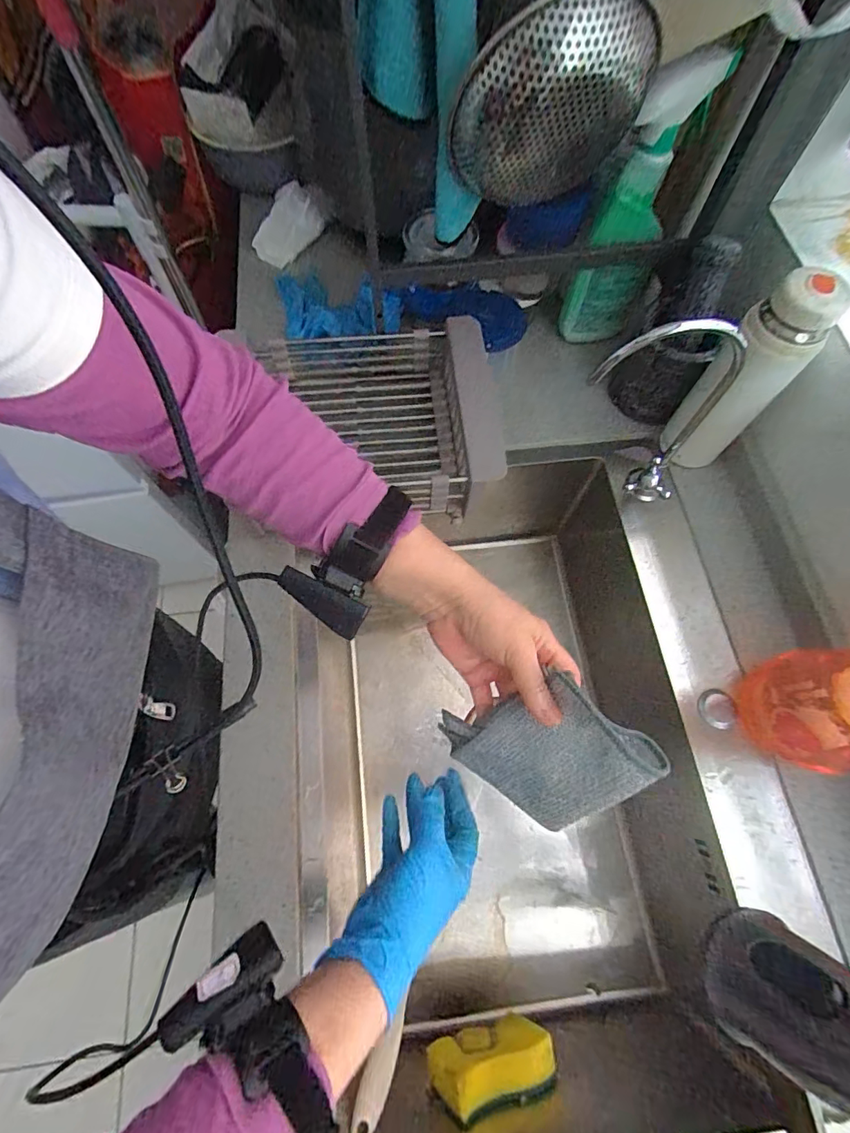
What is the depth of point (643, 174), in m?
0.494
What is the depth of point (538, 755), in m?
0.359
